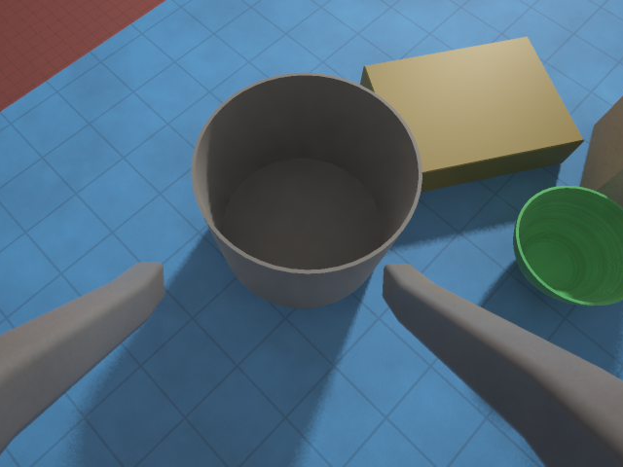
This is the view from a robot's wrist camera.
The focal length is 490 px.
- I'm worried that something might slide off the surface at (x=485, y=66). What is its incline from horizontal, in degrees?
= 0
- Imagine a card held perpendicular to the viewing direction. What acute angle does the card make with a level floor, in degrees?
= 23
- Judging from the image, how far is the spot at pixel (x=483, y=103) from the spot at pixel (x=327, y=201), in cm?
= 14
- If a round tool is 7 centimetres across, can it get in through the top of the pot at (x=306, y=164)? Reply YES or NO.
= YES
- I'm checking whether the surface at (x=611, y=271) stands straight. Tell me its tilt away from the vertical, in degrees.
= 29
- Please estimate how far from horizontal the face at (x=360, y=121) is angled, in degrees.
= 87
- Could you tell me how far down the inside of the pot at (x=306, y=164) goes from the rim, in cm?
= 9
